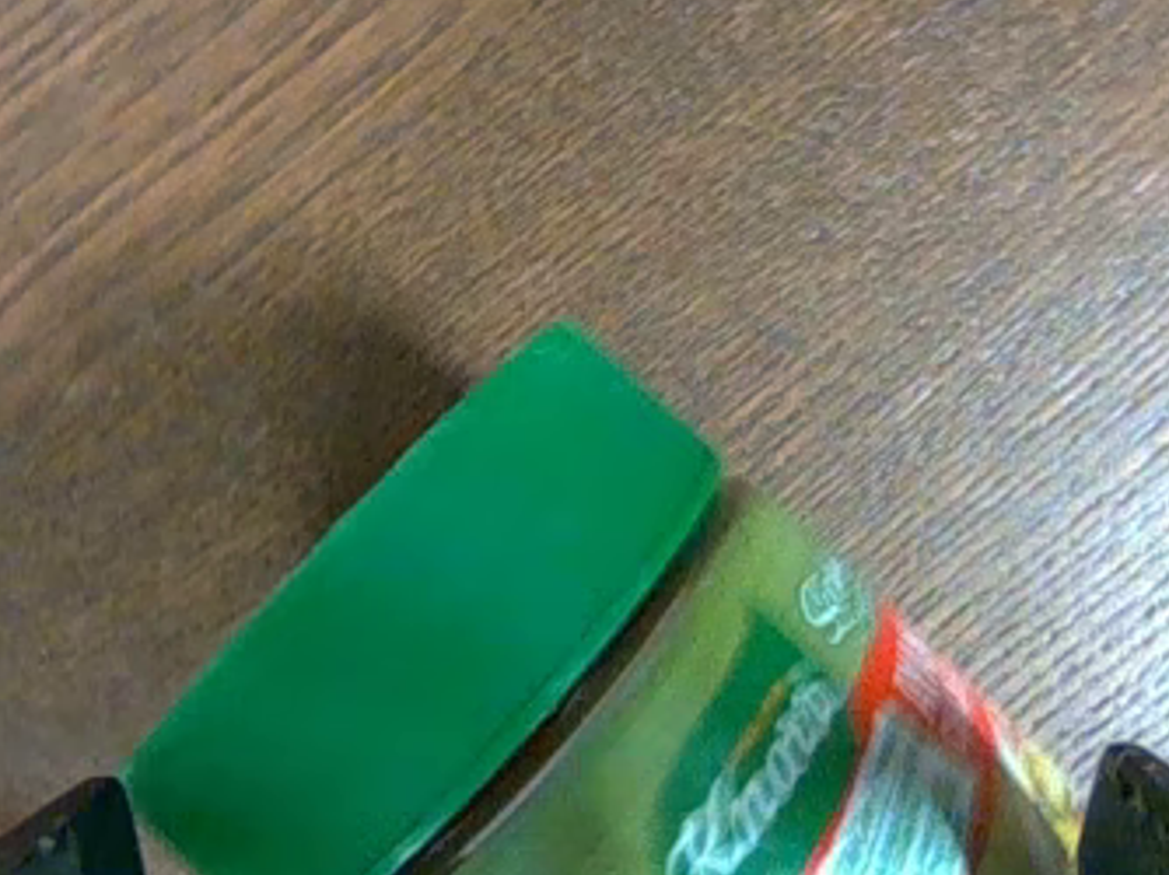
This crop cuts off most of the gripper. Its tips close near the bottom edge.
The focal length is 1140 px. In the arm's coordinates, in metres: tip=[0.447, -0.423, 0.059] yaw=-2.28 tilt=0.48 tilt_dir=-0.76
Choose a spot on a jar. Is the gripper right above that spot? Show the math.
Jar: at (575, 771)
Spot straight below the gripper: (572, 838)
Gap right in the picture ≈ 0.001 m
Gap up in the picture ≈ 0.008 m
Picture right, in the arm's axes = (cos(yaw), sin(yaw)) = (cos(-2.28), sin(-2.28)) = (-0.651, -0.759)
Picture up, in the arm's axes = (-sin(yaw), cos(yaw)) = (0.759, -0.651)
Move = gap right × picture right + gap up × picture up = 0.001 × (-0.651, -0.759) + 0.008 × (0.759, -0.651) = (0.005, -0.006) m
Target = tip + move = (0.447, -0.423) + (0.005, -0.006) = (0.452, -0.429) m
Distance to move = √(0.005² + (-0.006)²) = 0.008 m
Lined up (within 0.02 m)? 0.008 < 0.02, so yes
